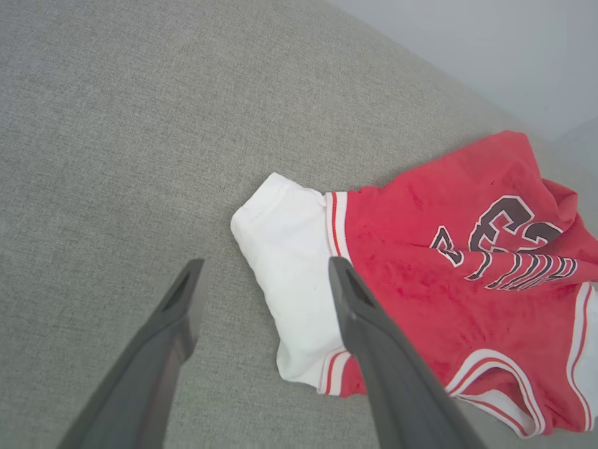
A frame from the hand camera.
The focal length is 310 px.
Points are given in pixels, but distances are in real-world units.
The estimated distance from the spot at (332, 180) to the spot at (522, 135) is 25.4 cm.
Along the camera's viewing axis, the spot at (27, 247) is 16.4 cm out.
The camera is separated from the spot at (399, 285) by 23.7 cm.
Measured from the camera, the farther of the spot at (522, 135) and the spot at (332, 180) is the spot at (522, 135).
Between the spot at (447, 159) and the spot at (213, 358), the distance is 27.4 cm.
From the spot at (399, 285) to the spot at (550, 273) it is 17.3 cm.
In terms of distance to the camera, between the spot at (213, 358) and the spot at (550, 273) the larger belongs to the spot at (550, 273).
